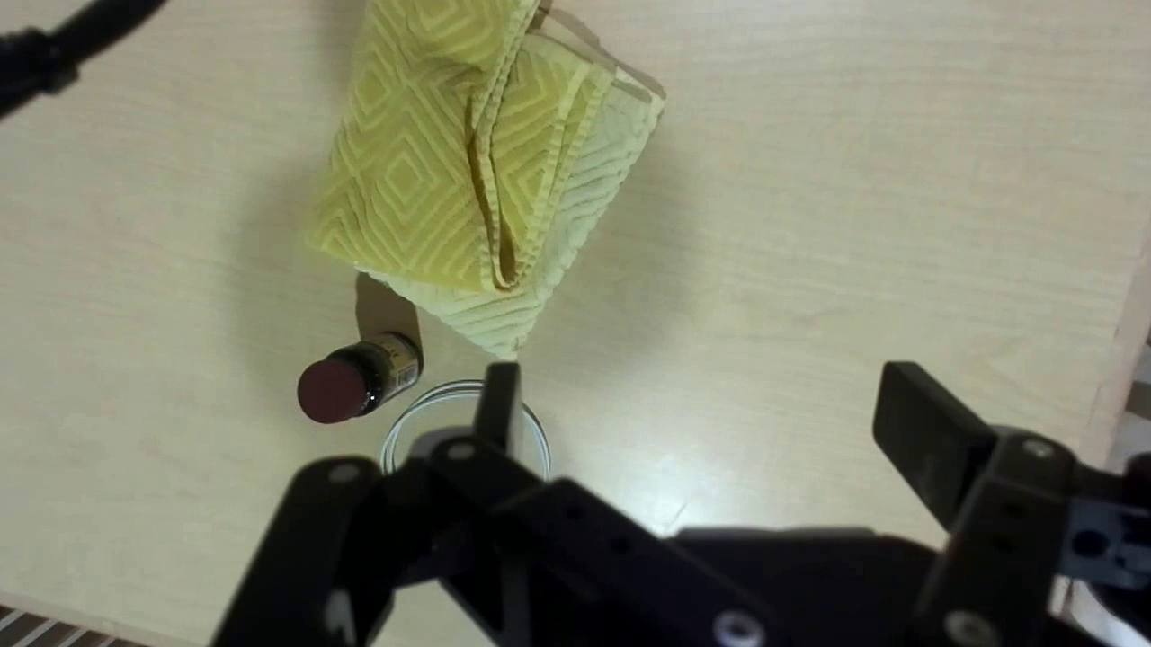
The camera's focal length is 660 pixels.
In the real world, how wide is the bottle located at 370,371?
4.5 centimetres
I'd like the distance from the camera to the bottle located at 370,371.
41.9 centimetres
